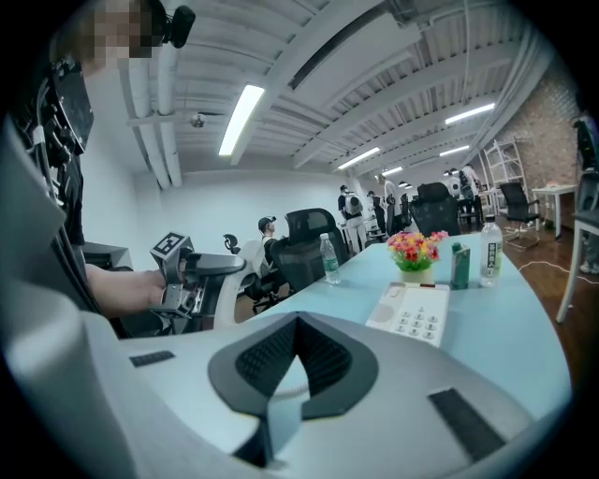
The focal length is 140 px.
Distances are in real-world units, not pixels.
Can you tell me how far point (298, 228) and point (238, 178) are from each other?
8.601ft

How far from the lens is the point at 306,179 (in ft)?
11.990

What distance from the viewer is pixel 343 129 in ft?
7.584

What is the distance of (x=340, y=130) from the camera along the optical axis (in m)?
2.357

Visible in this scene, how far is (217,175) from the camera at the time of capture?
2.429m

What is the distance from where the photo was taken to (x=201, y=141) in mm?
1891

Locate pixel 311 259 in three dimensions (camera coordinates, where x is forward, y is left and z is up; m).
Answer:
(0.709, -0.056, -0.112)

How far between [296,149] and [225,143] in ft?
7.005

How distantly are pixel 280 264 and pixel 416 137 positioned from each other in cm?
546.4

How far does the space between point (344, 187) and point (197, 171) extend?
3.017 metres

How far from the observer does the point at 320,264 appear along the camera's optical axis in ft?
2.381

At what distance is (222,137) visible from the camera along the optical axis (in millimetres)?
1408

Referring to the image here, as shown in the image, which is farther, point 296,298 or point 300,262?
point 300,262

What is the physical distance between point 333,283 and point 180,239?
56.1 centimetres

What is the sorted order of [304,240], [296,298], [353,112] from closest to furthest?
[296,298] → [304,240] → [353,112]

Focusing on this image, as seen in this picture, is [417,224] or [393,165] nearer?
[417,224]

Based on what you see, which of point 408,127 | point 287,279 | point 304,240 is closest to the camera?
point 287,279

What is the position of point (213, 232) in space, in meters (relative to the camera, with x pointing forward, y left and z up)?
(2.340, 1.567, 0.093)

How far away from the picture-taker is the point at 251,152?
9.181 feet

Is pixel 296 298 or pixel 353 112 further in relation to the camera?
pixel 353 112

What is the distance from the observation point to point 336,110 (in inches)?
82.47

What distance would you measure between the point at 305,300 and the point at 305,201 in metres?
3.242

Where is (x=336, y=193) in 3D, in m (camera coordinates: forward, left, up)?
(4.234, -1.136, 1.390)
